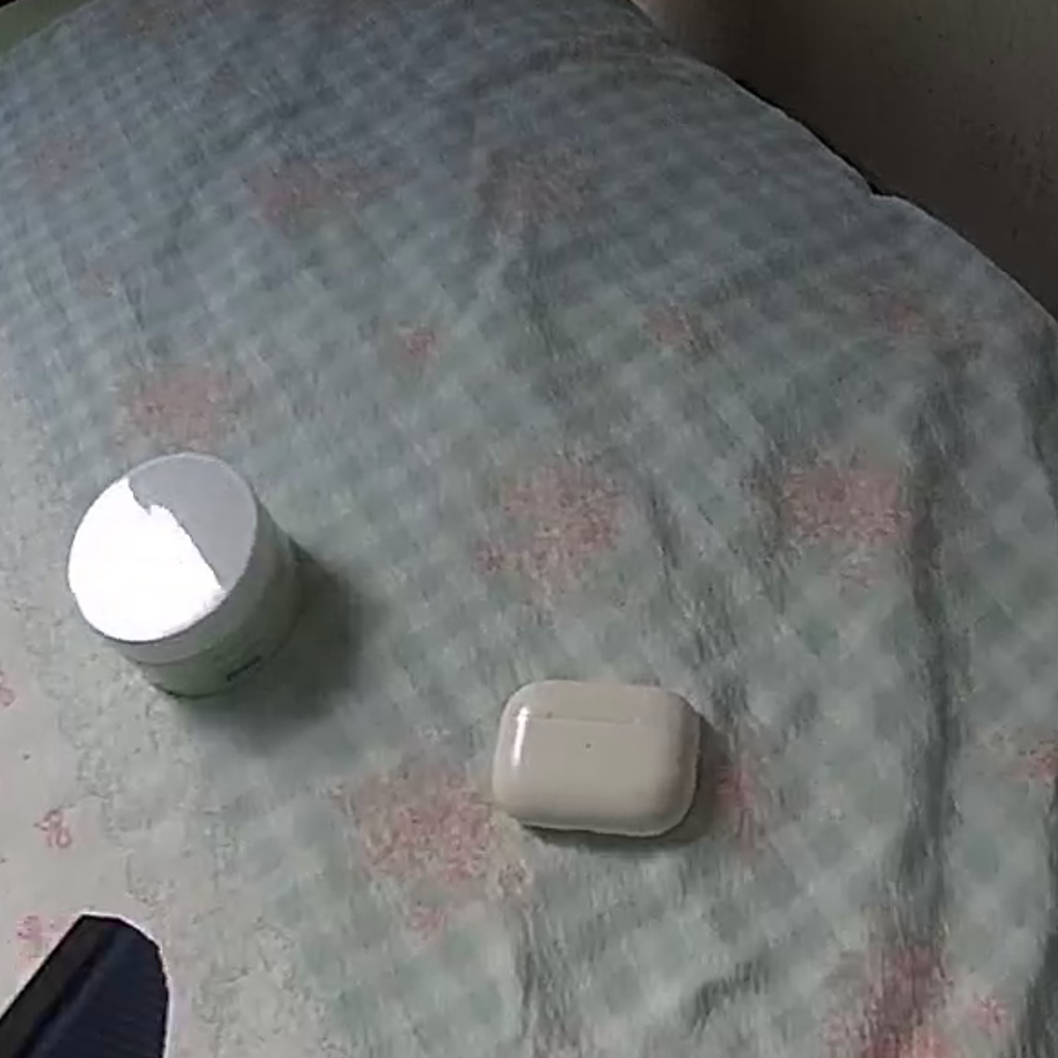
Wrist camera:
Query: To push the white lid at pixel (185,577) off the nearer of the photo's left and right edges, which side of it do I poke, right or left?
1: left
2: right
Result: 2
Query: Which of the image's two halves, left or right, should you print if you want the white lid at pixel (185,577) out of the print?
1: left
2: right
Result: 2
